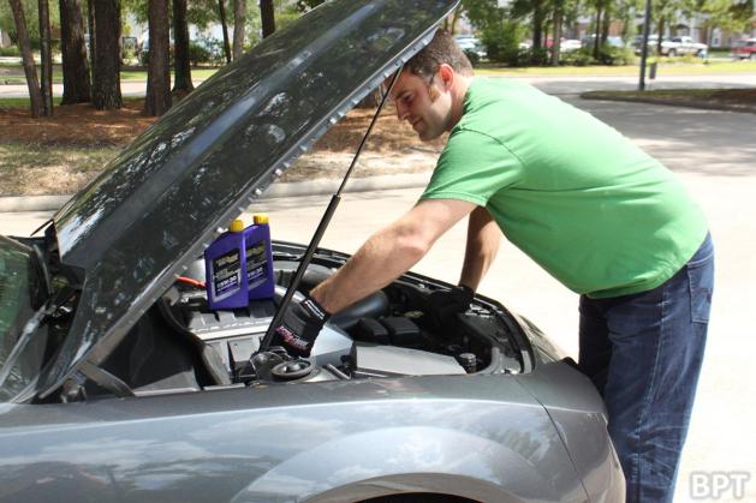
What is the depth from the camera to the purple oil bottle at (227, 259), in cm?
271.7
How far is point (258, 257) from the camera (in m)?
2.842
